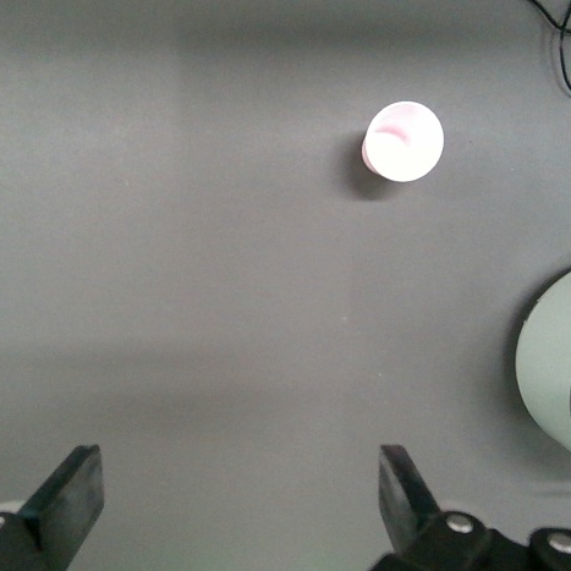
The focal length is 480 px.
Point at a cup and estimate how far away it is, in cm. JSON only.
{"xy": [404, 137], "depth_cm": 52.3}
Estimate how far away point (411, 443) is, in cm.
60.1
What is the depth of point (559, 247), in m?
0.554
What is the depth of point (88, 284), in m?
0.579
